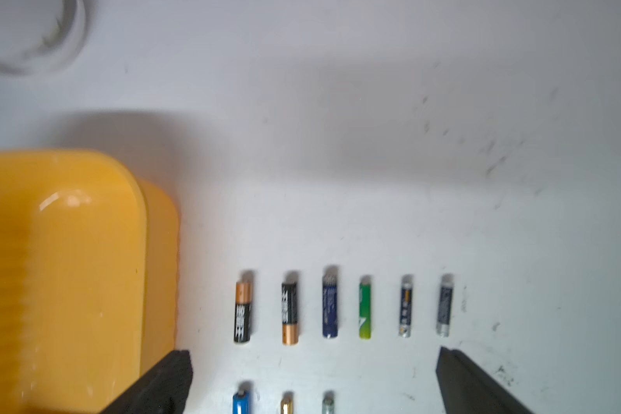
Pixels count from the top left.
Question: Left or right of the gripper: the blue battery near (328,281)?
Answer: Right.

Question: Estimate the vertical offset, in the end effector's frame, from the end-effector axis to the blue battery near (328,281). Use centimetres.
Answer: 5.8 centimetres down.

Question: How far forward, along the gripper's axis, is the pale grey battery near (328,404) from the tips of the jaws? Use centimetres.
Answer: 6.9 centimetres.

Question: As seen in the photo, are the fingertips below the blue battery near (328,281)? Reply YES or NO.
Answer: YES.

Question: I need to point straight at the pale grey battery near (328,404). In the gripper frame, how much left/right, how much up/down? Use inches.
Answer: 0.5 inches to the right, 5.7 inches down.

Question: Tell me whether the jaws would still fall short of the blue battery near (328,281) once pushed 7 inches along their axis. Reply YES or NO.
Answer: NO.

